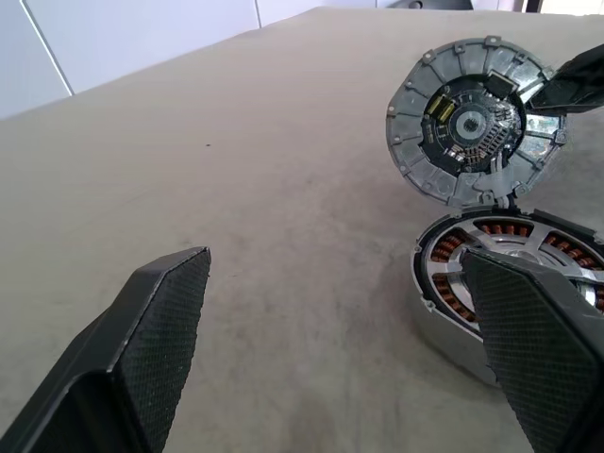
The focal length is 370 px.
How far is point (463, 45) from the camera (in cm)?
17.3
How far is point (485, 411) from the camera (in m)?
0.137
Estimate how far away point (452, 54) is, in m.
0.175
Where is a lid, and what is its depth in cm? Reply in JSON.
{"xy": [466, 142], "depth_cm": 18.4}
